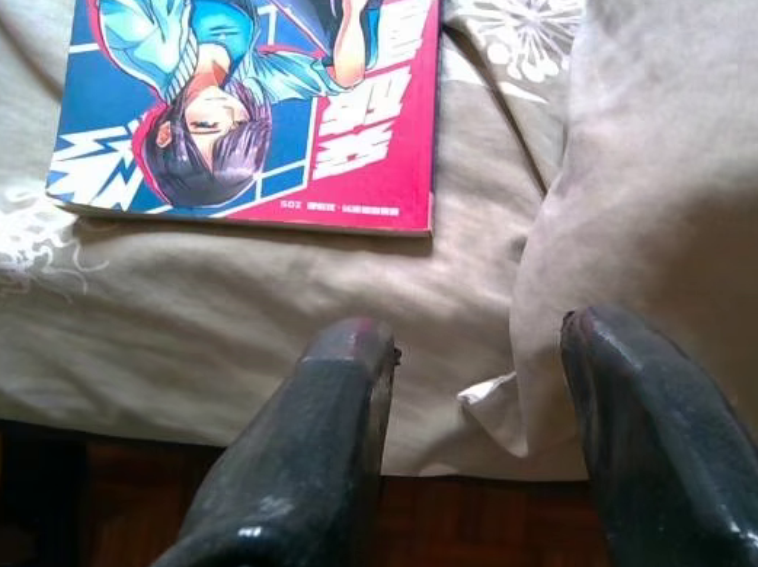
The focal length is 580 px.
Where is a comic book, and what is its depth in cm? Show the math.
Pixel: (253, 89)
Edges: (66, 79), (435, 97)
Size in the image = √((435 - 66)² + (97 - 79)²) = 369 px
Actual size ≈ 14.7 cm
Distance from the camera = focal length · actual size / size in the image = 580 · 14.7 / 369 = 23.1 cm
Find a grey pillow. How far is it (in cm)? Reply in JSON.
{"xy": [720, 175], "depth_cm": 15.7}
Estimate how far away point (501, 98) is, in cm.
24.9
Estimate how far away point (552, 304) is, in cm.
19.1
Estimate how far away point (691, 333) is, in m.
0.187
